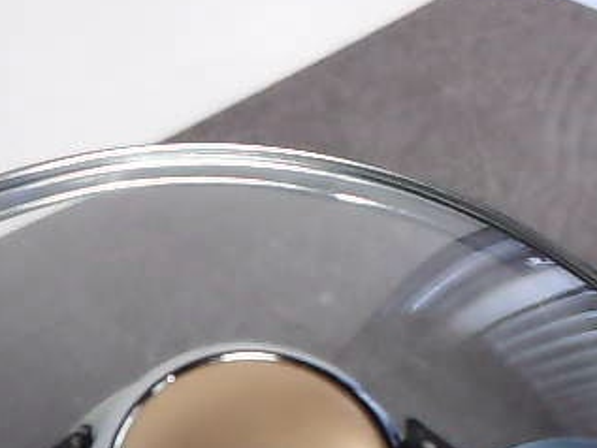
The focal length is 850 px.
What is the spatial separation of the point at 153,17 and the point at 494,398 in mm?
664

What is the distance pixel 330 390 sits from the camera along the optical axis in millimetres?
114

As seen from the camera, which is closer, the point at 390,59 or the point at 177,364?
the point at 177,364

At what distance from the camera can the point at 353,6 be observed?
3.347 ft

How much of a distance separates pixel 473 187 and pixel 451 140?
7.7cm

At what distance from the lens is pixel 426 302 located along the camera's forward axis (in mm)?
231

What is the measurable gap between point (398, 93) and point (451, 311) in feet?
2.471

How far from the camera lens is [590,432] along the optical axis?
0.694 ft

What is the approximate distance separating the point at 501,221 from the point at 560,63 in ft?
2.734

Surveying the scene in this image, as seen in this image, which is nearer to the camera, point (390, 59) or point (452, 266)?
point (452, 266)

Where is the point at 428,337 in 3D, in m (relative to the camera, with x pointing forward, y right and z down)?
(0.235, 0.036, 0.031)

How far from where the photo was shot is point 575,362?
21.1cm

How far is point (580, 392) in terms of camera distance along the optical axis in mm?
211

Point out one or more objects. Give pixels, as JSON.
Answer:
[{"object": "lid", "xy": [12, 315]}]

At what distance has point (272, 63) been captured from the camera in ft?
3.179

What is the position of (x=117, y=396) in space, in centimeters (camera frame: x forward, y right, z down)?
(12.1, -2.6, 2.5)

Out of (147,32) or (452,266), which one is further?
(147,32)

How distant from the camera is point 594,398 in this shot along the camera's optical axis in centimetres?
21.0
